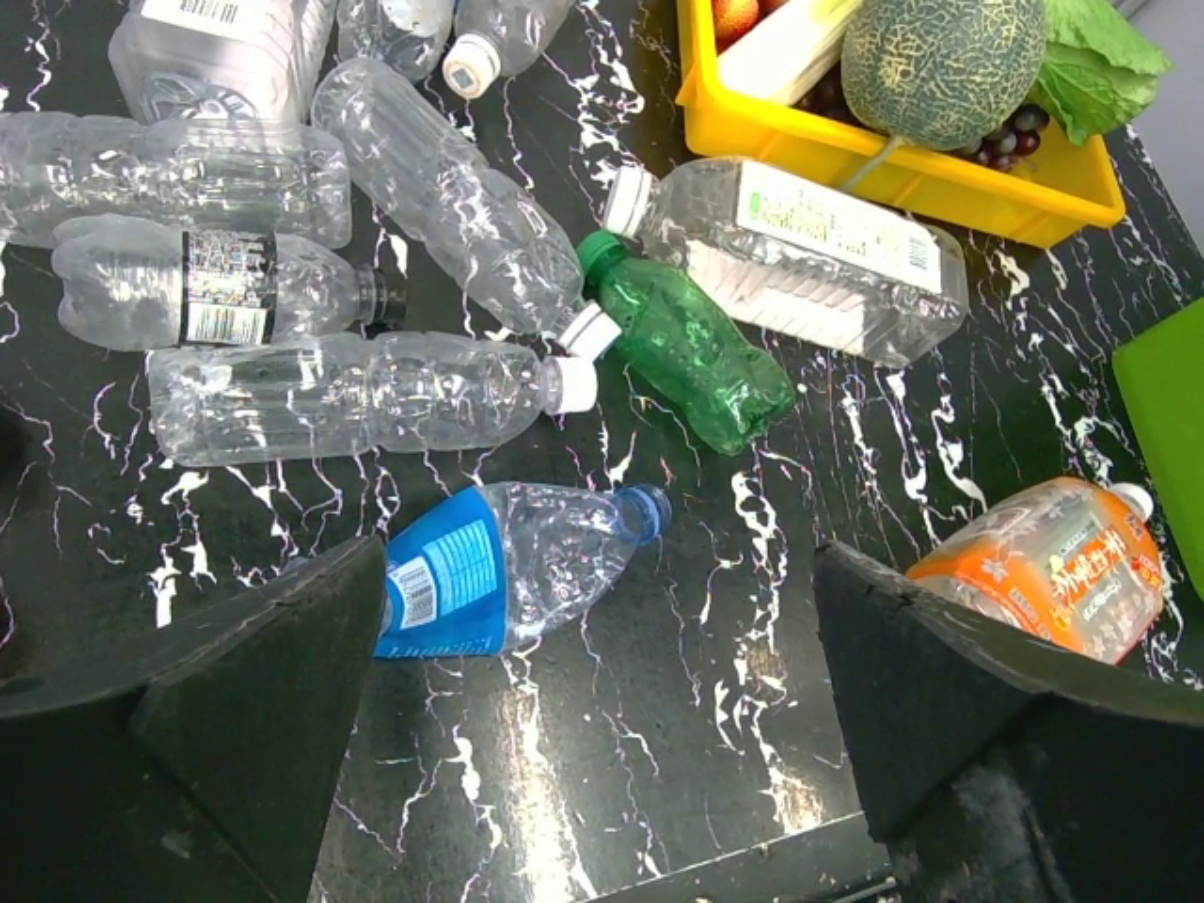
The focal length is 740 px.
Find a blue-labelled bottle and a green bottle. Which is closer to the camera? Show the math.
Blue-labelled bottle: pixel (512, 559), depth ≈ 34.1 cm
Green bottle: pixel (680, 339), depth ≈ 41.6 cm
Compare the depths: 34.1 < 41.6
Closer: blue-labelled bottle
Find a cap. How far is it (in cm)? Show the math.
Position in the image: (471, 64)
Endpoints: (449, 86), (492, 43)
Size in pixels = √((492 − 449)² + (86 − 43)²) = 61 px
True size ≈ 3.7 cm
Depth = focal length × true size / size in pixels = 740 × 3.7 / 61 = 44.9 cm
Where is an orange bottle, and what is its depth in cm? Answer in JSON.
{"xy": [1060, 563], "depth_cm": 40.5}
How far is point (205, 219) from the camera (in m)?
0.352
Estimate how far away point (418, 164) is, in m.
0.399
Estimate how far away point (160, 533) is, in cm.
34.5
